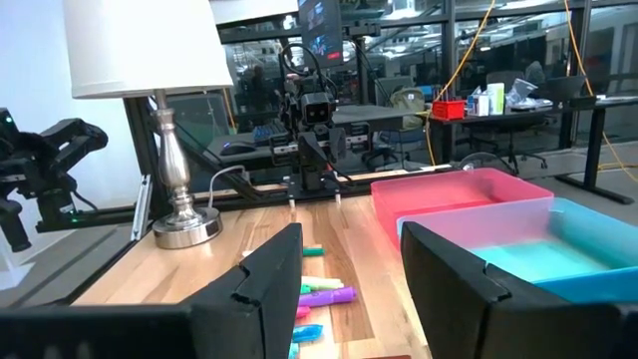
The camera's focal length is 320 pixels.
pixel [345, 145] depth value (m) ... 0.584
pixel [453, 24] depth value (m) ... 3.256
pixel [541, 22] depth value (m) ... 3.397
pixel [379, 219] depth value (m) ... 0.618
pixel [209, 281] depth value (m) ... 0.477
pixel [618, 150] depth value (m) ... 3.559
